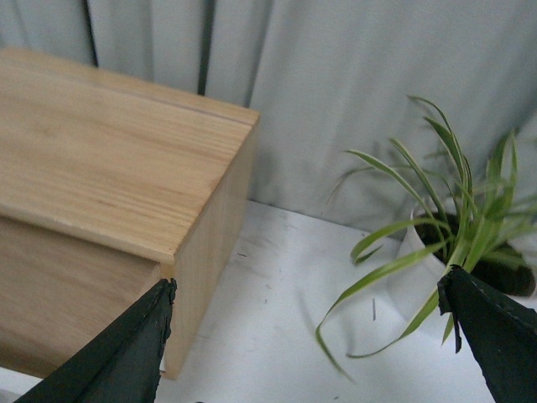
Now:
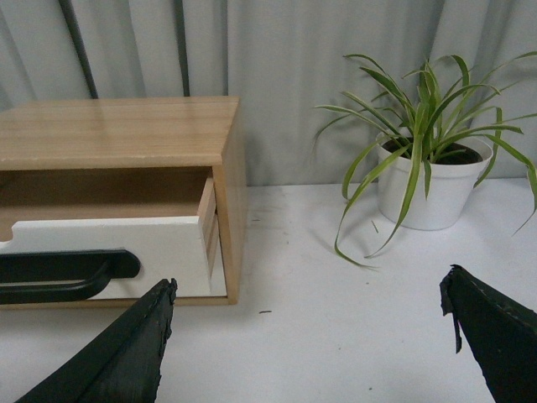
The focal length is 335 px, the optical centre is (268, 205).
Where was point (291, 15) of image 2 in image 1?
[357, 27]
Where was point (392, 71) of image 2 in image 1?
[463, 132]
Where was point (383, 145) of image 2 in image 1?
[418, 228]
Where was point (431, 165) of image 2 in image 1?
hidden
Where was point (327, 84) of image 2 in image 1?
[376, 123]
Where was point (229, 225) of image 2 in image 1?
[174, 320]
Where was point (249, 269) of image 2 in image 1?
[208, 328]
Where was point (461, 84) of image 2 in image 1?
out of view
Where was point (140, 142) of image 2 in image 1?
[85, 184]
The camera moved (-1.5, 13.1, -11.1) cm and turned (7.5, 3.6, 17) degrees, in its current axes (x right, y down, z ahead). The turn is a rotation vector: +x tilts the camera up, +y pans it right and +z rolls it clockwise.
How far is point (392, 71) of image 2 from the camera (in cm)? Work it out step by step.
Same point in image 1: (463, 132)
Lens distortion: small
Without the rotation = (463, 132) rotated by (-7.5, -3.6, -17) degrees = (409, 131)
Disparity in y = 131 − 71 = 60 px
Pixels from centre = 131 − 205 = -74 px
Depth = (focal length × move down − pixels from centre × move ahead) ÷ disparity = (335 × 13.1 − (-74) × (-11.1)) ÷ 60 = (4388.5 − 821.4) ÷ 60 = 3567.1 ÷ 60 = 59.5 cm
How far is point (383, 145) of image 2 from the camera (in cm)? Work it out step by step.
Same point in image 1: (418, 228)
Lens distortion: small
Without the rotation = (418, 228) rotated by (-7.5, -3.6, -17) degrees = (401, 229)
Disparity in y = 229 − 145 = 84 px
Pixels from centre = 229 − 205 = 24 px
Depth = (focal length × move down − pixels from centre × move ahead) ÷ disparity = (335 × 13.1 − 24 × (-11.1)) ÷ 84 = (4388.5 − (-266.4)) ÷ 84 = 4654.9 ÷ 84 = 55.4 cm
